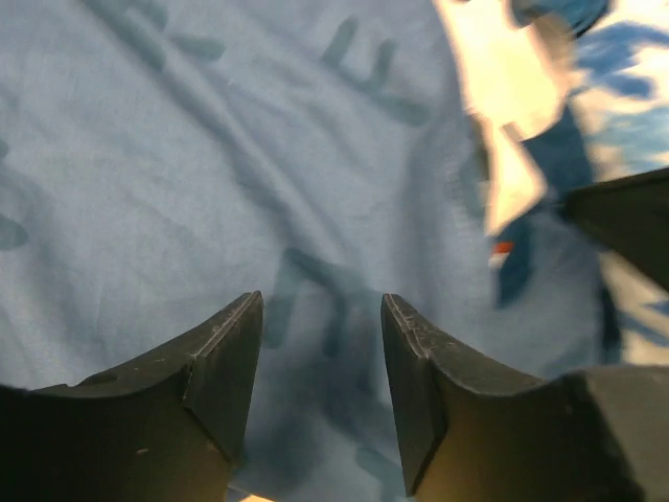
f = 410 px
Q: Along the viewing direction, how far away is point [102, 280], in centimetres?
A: 14.5
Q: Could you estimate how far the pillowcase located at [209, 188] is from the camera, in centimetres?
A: 15.6
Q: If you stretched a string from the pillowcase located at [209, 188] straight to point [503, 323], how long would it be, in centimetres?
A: 14.4
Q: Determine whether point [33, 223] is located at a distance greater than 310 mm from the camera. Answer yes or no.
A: no
